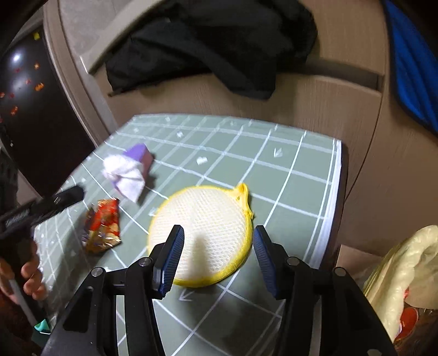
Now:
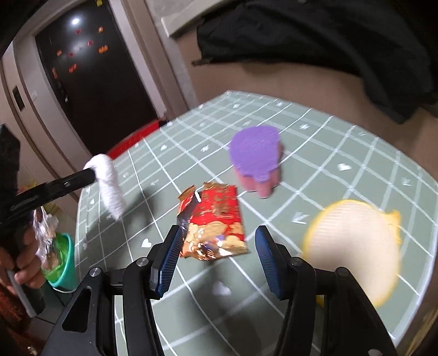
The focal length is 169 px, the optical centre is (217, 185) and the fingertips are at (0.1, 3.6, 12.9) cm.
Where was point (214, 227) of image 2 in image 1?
[101, 229]
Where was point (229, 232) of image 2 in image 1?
[108, 231]
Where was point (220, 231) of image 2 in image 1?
[104, 231]
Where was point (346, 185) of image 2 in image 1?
[200, 176]
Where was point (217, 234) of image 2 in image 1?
[102, 233]
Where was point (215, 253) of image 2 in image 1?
[101, 247]
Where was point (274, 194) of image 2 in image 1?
[145, 199]
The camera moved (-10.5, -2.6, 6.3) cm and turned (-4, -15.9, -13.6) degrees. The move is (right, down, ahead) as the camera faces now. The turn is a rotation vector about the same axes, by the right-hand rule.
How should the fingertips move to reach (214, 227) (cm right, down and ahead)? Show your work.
Match in image 1: (101, 229)
Lens distortion: too large to triangulate
Estimated depth ≈ 15.6 cm
Right of the camera = (x - centre x) * depth / focal length = (214 - 217) * 15.6 / 169 = -0.3 cm
Down from the camera = (y - centre y) * depth / focal length = (227 - 185) * 15.6 / 169 = 3.9 cm
Offset = (right, down, depth) - fingertips = (-0.3, 3.9, 15.6) - (0.1, 3.6, 12.9) = (-0.4, 0.3, 2.7) cm
Between the fingers? no
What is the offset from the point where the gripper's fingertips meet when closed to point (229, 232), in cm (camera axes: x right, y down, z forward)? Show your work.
Match in image 1: (108, 231)
Lens distortion: too large to triangulate
Estimated depth ≈ 15.1 cm
Right of the camera = (x - centre x) * depth / focal length = (229 - 217) * 15.1 / 169 = 1.1 cm
Down from the camera = (y - centre y) * depth / focal length = (232 - 185) * 15.1 / 169 = 4.2 cm
Offset = (right, down, depth) - fingertips = (1.1, 4.2, 15.1) - (0.1, 3.6, 12.9) = (1.0, 0.6, 2.2) cm
Between the fingers? no
